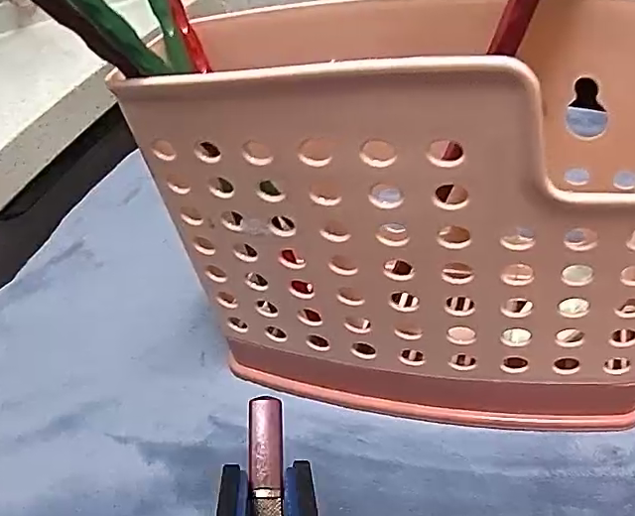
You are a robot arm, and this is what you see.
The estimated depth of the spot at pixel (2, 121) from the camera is 48 cm.
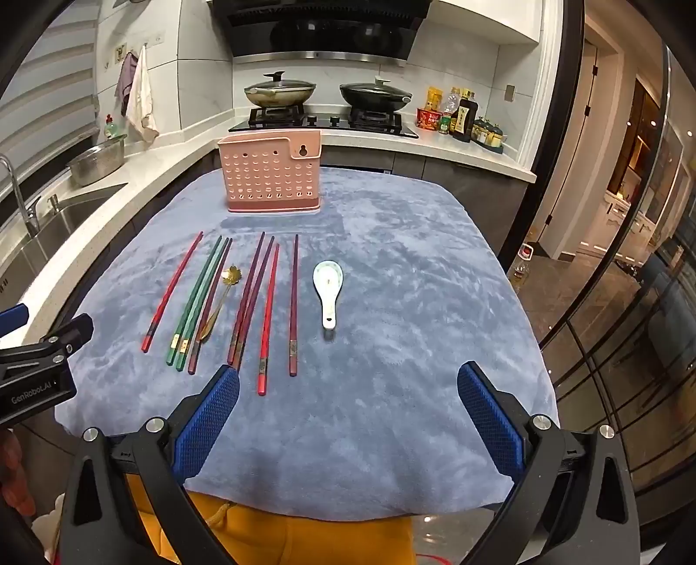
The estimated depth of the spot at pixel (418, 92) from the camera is 114 cm.
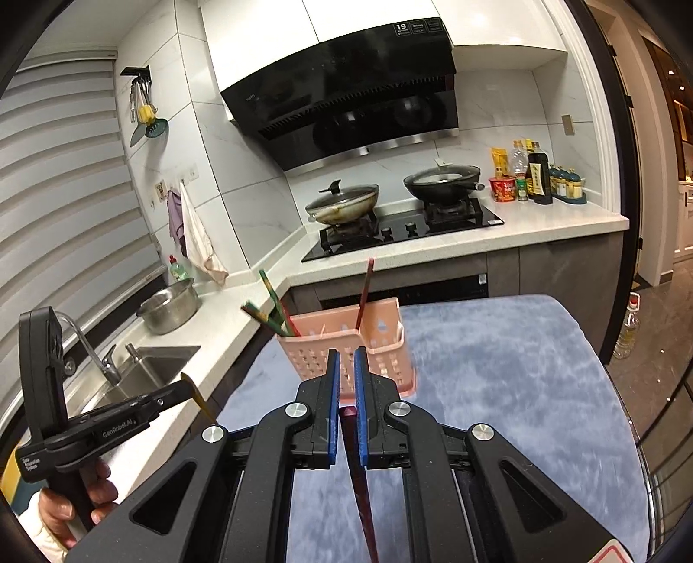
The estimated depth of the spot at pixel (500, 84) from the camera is 86 cm.
